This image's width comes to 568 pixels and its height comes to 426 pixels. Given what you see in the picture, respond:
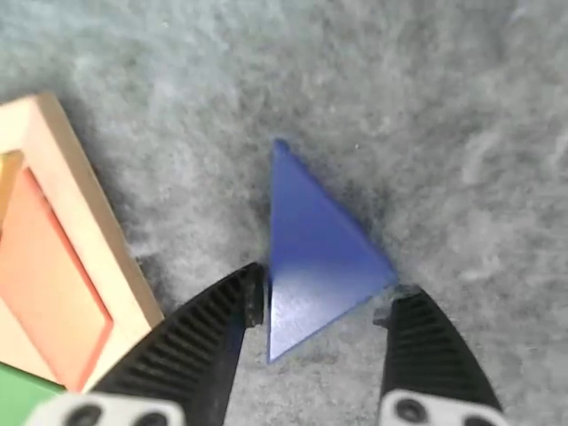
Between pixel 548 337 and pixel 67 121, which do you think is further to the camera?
pixel 548 337

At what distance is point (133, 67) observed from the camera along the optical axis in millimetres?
102

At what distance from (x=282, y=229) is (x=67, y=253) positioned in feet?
0.196

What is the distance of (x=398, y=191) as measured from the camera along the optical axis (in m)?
0.110

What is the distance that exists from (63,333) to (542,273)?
14.5cm

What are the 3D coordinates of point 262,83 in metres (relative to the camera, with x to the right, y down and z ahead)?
(-0.004, -0.031, 0.101)

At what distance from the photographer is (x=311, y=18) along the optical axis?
0.095 metres

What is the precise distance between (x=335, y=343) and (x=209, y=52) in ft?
0.313

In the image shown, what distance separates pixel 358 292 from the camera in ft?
0.365

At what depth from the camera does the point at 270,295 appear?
0.117 metres

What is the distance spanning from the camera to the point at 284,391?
14.1 centimetres

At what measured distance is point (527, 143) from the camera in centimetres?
10.3

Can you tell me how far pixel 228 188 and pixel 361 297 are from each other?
0.048 m

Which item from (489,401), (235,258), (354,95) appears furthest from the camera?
(235,258)

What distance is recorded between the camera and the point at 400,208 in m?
0.112

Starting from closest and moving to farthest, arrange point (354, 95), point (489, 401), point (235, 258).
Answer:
1. point (489, 401)
2. point (354, 95)
3. point (235, 258)

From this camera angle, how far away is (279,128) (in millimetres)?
106

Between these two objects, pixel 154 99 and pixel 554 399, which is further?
pixel 554 399

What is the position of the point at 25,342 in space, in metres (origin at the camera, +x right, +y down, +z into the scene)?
(-0.081, 0.043, 0.129)

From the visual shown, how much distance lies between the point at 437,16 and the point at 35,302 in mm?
134

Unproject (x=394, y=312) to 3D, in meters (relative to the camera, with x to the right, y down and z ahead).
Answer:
(0.030, 0.027, 0.106)

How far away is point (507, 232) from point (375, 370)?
6.1cm
